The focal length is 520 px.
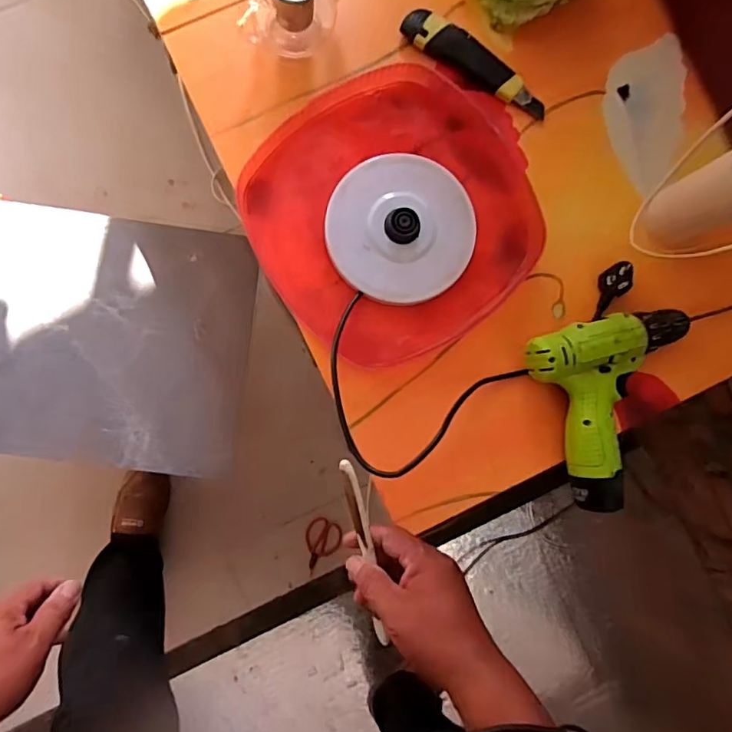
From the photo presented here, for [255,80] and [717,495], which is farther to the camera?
[717,495]

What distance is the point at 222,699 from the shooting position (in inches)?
39.40

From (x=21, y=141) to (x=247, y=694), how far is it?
121.3 cm

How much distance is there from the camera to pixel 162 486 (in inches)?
39.51

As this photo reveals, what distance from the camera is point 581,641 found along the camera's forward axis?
3.704ft

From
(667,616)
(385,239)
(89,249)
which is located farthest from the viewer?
(667,616)

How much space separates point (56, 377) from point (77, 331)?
0.075m

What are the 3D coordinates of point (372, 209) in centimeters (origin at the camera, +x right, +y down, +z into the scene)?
(0.3, -16.2, 56.0)

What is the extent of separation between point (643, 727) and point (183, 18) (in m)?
1.807

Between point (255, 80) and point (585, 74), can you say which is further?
point (585, 74)

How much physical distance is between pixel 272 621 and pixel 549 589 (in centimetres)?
57.9

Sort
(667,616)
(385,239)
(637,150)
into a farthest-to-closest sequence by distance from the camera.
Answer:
(667,616)
(637,150)
(385,239)

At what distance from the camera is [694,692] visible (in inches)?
49.75

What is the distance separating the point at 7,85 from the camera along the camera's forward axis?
1.019 meters

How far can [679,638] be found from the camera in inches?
50.20

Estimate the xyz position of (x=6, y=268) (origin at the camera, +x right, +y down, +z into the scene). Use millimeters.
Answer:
(-519, -139, 712)

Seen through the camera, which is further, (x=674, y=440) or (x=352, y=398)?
(x=674, y=440)

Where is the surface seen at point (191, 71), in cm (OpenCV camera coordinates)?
(-19.1, -31.5, 56.1)

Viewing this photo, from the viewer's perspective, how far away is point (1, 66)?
101.0 centimetres

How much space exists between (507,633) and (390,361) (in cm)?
80.9

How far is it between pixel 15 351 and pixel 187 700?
0.748 meters

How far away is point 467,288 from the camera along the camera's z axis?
57.4cm

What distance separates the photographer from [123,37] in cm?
104.1
